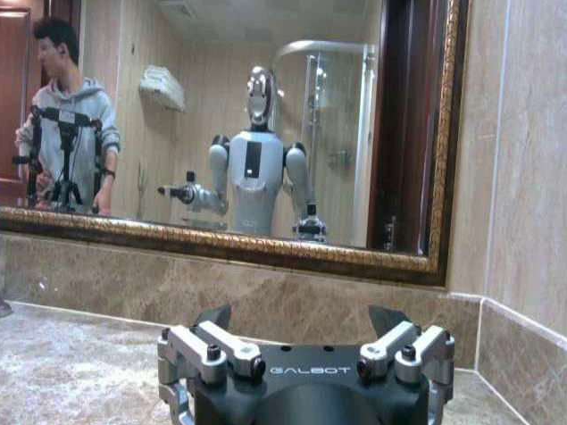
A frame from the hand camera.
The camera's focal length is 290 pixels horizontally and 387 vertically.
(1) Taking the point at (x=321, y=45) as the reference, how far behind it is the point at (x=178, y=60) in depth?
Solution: 41 cm
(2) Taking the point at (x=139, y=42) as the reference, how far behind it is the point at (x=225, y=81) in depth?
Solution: 40 cm
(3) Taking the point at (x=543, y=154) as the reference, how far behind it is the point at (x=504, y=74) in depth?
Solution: 12 cm
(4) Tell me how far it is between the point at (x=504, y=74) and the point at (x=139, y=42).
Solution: 235 cm
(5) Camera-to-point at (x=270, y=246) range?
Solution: 64 cm
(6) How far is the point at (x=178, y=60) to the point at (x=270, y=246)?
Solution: 247 cm
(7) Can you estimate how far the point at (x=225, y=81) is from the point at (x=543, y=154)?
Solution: 245 cm
